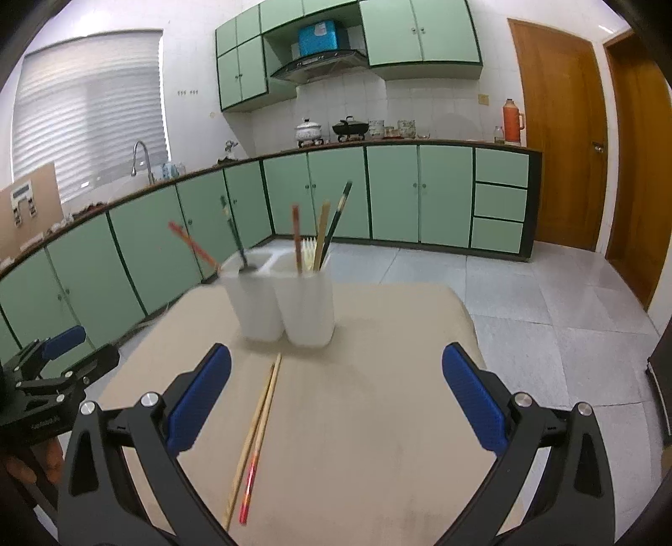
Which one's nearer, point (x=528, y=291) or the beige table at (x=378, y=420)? beige table at (x=378, y=420)
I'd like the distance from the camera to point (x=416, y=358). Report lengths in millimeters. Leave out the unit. 310
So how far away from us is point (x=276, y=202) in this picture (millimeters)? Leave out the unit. 2123
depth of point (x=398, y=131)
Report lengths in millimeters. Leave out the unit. 1545
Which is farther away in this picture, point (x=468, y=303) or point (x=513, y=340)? point (x=468, y=303)
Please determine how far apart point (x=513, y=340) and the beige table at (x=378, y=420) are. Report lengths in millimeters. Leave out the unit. 991
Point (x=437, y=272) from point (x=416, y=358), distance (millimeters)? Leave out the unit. 1284
